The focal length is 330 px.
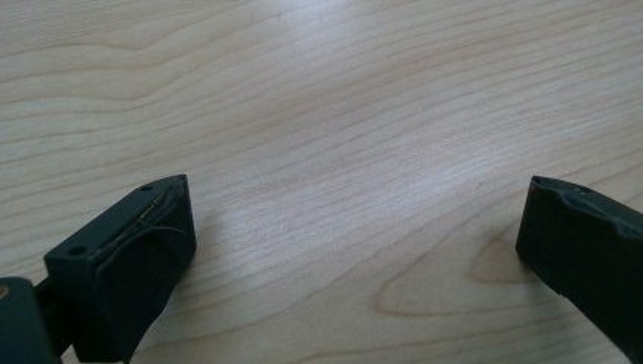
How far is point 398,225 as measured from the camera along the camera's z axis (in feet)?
0.322

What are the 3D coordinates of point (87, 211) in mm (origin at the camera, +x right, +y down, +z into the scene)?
(-72, 9, 101)

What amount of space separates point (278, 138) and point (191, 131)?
0.030m

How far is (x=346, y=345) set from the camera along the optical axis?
0.280ft

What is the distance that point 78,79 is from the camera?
121 millimetres

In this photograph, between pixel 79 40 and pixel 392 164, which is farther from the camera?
pixel 79 40

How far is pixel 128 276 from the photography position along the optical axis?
0.060 metres

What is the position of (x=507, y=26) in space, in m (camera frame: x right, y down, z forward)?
(0.074, -0.063, 0.131)

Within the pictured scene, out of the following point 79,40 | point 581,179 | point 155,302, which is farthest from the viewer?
point 79,40

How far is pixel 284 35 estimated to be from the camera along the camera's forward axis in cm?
12.9

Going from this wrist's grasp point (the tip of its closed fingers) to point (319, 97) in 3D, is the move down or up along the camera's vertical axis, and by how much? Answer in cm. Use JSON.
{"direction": "up", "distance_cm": 3.2}

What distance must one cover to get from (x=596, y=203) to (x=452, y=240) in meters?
0.038

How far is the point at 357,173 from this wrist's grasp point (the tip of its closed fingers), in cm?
0.8

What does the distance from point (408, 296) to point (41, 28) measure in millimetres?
171

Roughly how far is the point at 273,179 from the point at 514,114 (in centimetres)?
8.6

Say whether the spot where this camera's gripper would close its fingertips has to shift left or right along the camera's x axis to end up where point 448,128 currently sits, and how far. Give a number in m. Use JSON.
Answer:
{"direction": "right", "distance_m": 0.033}

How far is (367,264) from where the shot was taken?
94 mm

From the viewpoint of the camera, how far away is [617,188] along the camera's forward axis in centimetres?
10.2

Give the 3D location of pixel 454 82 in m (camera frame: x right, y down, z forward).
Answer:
(0.048, -0.036, 0.120)

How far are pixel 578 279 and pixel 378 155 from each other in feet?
0.199

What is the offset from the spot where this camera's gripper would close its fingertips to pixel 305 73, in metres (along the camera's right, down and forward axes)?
(-0.016, -0.042, 0.010)

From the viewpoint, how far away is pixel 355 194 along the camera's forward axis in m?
0.102

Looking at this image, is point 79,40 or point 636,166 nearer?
point 636,166

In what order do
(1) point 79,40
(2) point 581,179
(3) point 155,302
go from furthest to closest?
(1) point 79,40 → (2) point 581,179 → (3) point 155,302

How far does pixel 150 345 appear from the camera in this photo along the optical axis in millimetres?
86

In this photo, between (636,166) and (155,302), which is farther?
(636,166)

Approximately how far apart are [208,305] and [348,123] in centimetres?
7.1
